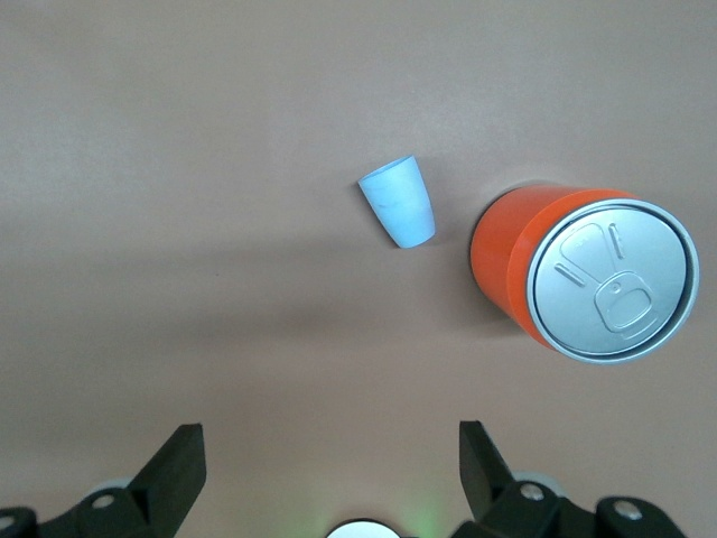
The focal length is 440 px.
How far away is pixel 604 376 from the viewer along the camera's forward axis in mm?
646

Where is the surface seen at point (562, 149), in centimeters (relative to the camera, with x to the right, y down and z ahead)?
(26.9, -16.2, 57.5)

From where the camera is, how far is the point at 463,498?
69.9 cm

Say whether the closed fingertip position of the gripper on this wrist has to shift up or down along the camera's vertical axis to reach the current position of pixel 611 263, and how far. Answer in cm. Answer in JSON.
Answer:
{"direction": "up", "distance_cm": 6.6}

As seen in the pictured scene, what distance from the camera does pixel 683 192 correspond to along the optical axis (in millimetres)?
583

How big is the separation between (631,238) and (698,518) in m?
0.595

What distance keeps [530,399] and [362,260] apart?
0.334 meters

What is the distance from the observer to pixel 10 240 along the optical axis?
0.621 metres

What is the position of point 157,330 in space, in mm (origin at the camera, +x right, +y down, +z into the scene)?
(-306, 89, 647)

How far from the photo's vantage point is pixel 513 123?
0.569 metres

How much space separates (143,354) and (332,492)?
370 mm

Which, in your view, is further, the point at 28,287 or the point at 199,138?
the point at 28,287

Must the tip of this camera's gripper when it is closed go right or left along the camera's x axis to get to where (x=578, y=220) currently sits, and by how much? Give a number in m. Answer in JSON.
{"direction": "right", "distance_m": 0.212}

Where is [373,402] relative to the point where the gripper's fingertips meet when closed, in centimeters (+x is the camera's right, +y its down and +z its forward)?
(3.0, 14.3, 50.1)

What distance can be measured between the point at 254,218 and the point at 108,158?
21.6 centimetres

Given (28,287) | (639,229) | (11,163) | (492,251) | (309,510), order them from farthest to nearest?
(309,510) → (28,287) → (11,163) → (492,251) → (639,229)

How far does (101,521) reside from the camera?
9.7cm

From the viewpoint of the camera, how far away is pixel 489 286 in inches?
20.85

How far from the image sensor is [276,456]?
69.0 centimetres

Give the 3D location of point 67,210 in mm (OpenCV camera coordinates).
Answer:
(-416, -86, 609)

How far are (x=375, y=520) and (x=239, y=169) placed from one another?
596 millimetres

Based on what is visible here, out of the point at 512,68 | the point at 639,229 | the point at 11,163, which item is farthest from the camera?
the point at 11,163

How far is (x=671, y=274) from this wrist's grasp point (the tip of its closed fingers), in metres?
0.395

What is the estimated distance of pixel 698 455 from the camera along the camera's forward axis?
670 mm

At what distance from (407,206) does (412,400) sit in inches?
12.00

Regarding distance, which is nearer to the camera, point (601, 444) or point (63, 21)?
point (63, 21)

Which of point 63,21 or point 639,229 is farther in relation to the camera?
point 63,21
